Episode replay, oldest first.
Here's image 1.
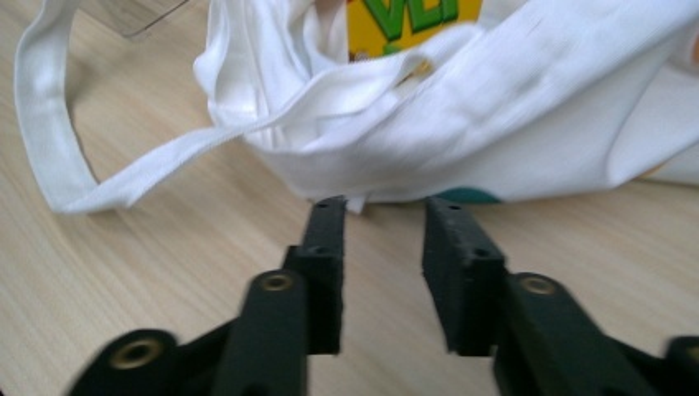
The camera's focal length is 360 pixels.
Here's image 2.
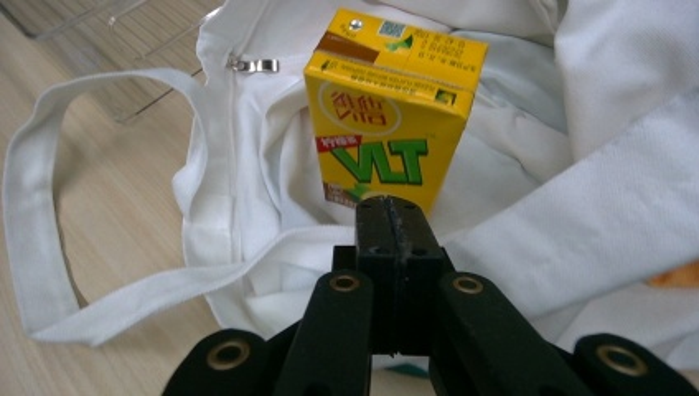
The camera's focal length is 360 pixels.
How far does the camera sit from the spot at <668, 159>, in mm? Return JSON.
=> {"result_mm": 107}
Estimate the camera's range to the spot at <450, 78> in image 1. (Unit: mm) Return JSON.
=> {"result_mm": 126}
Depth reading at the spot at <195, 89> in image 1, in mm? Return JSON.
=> {"result_mm": 225}
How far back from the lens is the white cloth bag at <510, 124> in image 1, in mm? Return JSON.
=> {"result_mm": 124}
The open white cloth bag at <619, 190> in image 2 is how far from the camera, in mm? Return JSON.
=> {"result_mm": 113}
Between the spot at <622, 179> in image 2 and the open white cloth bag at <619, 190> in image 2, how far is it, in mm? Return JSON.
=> {"result_mm": 4}
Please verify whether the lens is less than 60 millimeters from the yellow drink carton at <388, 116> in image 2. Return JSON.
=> {"result": false}
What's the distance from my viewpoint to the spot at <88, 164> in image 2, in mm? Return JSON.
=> {"result_mm": 244}
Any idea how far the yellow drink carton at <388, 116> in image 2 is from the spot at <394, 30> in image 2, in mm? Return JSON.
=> {"result_mm": 34}
